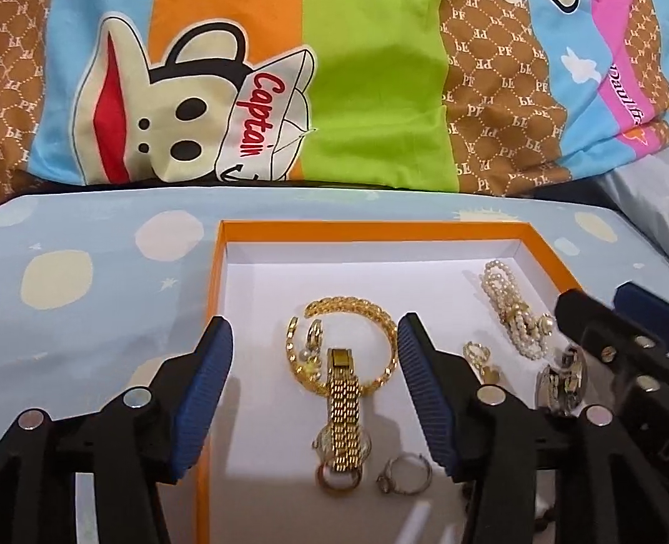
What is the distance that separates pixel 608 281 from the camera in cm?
25.5

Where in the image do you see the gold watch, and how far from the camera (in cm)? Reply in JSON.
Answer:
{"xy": [343, 416], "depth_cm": 15.7}

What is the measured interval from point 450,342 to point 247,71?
26.0 cm

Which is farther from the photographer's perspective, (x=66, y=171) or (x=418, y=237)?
(x=66, y=171)

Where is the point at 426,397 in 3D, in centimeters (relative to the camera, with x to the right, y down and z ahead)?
(2.4, 3.3, 9.3)

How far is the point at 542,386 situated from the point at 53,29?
1.504 feet

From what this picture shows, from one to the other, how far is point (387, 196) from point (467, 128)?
0.118m

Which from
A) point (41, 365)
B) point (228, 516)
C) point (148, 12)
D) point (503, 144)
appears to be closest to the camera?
point (228, 516)

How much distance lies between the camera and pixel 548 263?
22.7 centimetres

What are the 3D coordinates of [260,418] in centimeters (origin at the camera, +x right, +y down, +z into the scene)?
(-3.1, 6.4, 15.7)

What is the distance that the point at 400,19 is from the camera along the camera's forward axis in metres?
0.296

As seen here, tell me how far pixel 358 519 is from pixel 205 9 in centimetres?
35.5

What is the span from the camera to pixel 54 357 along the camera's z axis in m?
0.154

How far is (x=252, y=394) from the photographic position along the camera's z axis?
165 millimetres

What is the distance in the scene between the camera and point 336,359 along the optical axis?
0.182m

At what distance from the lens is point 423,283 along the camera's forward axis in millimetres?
232

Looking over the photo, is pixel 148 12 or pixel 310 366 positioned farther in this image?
pixel 148 12

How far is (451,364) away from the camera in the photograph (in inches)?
3.77

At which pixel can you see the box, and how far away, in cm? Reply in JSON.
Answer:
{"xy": [375, 231], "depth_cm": 23.0}
